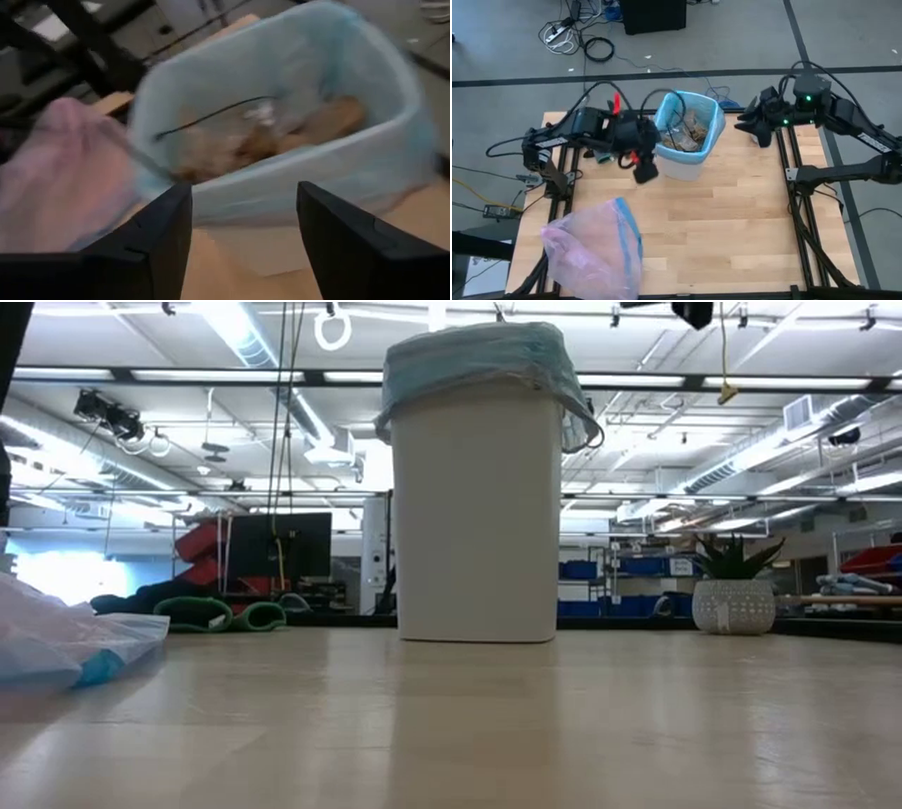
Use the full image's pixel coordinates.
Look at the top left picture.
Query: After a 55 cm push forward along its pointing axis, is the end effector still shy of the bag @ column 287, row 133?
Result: No.
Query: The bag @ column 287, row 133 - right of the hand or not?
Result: Yes.
